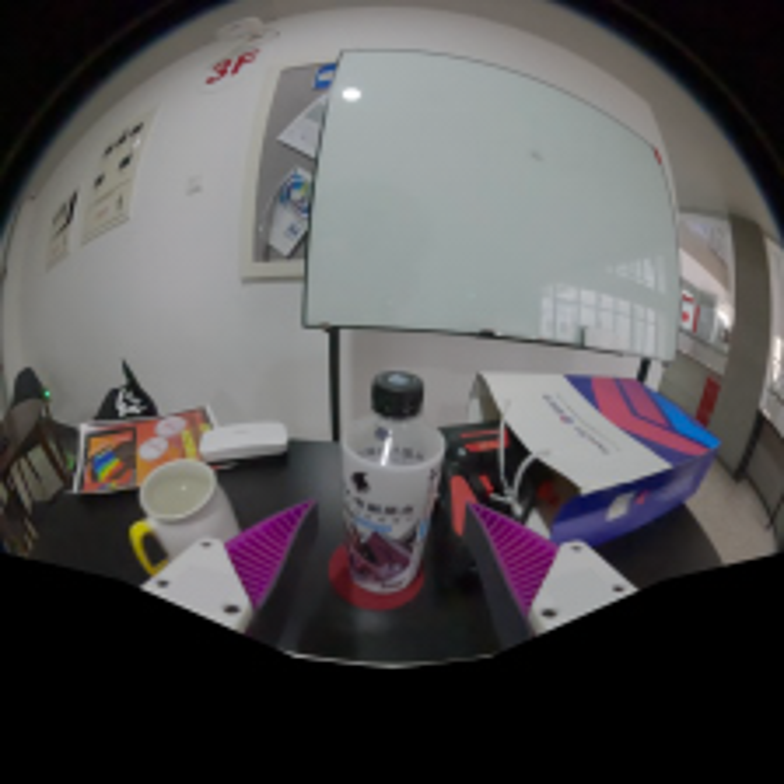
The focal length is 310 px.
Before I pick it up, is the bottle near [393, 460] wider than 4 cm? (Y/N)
Y
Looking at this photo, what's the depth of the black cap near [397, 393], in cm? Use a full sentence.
The black cap near [397, 393] has a depth from the camera of 16.1 cm.
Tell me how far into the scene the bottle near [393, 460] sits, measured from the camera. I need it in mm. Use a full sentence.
The range from the camera to the bottle near [393, 460] is 165 mm.
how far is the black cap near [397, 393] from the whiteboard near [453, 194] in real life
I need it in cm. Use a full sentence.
The 3D distance between the whiteboard near [453, 194] and the black cap near [397, 393] comes to 62.3 cm.
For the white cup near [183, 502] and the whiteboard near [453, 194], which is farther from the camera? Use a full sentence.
Checking the white cup near [183, 502] against the whiteboard near [453, 194], the farther from the camera turns out to be the whiteboard.
